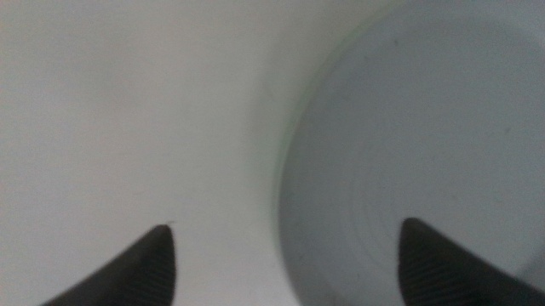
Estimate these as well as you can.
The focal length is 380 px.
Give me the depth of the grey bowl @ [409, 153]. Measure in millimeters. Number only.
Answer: 185
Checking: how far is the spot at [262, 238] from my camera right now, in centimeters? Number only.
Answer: 18
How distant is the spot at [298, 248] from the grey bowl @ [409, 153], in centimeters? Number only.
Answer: 7
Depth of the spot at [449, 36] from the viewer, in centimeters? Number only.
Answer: 18
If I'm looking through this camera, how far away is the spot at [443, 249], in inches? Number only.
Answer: 4
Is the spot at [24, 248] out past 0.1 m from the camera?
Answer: yes
